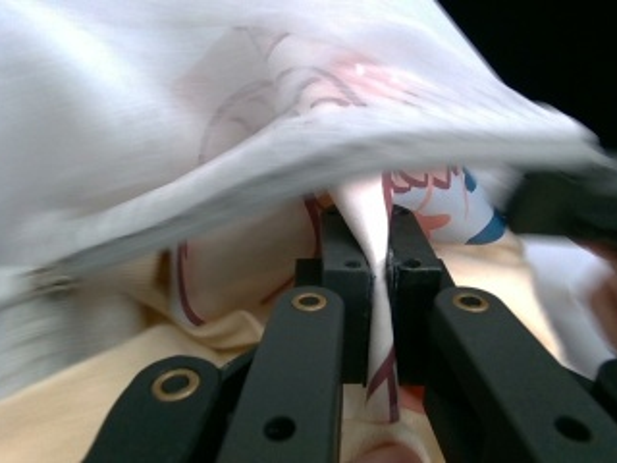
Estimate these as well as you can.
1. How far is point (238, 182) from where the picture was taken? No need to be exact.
Around 0.09 metres
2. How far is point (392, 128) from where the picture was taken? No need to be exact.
Around 0.09 metres
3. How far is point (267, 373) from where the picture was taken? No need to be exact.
Around 0.06 metres
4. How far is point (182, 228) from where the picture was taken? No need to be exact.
Around 0.10 metres
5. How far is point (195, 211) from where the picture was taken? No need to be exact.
Around 0.10 metres
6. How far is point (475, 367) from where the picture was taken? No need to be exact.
Around 0.06 metres
